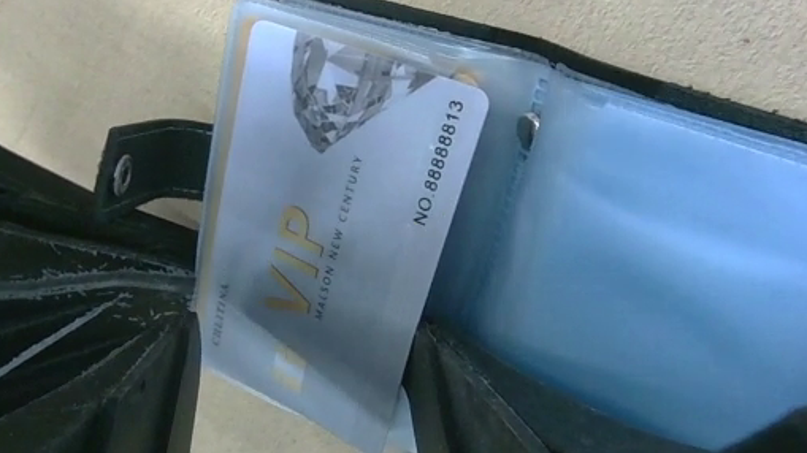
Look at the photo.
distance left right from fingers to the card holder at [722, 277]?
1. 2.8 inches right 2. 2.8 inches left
1
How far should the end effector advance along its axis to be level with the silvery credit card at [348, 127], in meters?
0.020 meters
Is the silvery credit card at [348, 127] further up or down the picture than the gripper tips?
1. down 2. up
2
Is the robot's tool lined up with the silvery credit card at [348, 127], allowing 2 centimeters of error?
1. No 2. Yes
1
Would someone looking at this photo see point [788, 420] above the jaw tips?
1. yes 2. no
2
